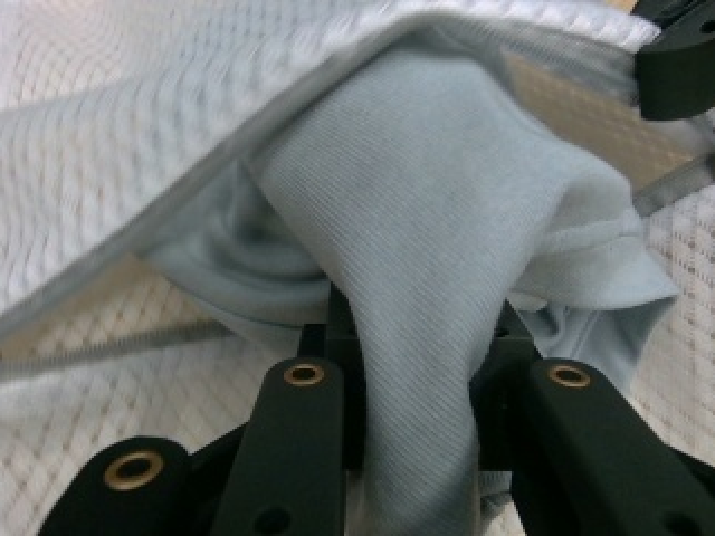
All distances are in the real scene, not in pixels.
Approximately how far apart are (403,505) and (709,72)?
0.356ft

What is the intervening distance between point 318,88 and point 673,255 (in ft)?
0.419

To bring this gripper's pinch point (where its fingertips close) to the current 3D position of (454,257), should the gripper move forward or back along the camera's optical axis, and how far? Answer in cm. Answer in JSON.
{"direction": "back", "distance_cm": 3.8}

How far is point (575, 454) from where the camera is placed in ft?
0.179

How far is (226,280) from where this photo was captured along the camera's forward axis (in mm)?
123

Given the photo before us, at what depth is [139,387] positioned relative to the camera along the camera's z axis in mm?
125

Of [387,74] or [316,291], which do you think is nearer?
[387,74]

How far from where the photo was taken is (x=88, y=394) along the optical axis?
0.124 metres

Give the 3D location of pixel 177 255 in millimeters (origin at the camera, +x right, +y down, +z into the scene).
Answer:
(-46, -3, 125)

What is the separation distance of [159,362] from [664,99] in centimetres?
13.9

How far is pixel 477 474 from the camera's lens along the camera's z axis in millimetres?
71

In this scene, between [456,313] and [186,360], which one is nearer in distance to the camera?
[456,313]

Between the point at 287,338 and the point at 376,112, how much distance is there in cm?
6.2

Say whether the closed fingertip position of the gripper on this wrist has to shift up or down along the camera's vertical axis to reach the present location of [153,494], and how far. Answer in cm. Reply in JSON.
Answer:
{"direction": "down", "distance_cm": 1.9}

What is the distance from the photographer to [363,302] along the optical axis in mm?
76

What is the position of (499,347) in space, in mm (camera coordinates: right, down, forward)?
(22, 12, 75)

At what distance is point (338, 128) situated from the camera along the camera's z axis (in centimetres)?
8.2

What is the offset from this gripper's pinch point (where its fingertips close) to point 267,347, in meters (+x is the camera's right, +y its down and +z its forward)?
(-0.035, 0.014, 0.011)

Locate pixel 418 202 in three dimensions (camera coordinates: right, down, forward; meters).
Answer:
(0.010, -0.011, 0.077)

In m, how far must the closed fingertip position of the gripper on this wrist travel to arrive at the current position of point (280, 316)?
0.031

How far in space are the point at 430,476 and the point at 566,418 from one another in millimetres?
20

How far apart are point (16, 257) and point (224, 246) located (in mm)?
47

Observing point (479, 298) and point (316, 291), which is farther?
point (316, 291)

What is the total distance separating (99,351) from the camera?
0.424 ft

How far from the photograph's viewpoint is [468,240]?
75mm
